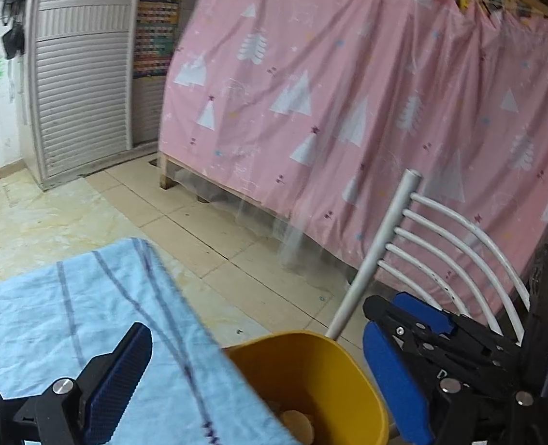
viewer distance to the yellow bin at (350,382) - 369 millimetres.
camera-to-counter at (50,305) distance - 218 millimetres.
the spot at pixel (120,135) camera depth - 1927 millimetres.
the spot at pixel (413,370)–the spot at pixel (150,146) distance - 2454 millimetres.
nearer of the spot at pixel (150,146) and the spot at pixel (341,136) - The spot at pixel (341,136).
nearest pick (the spot at pixel (413,370), the spot at pixel (374,181)) - The spot at pixel (413,370).
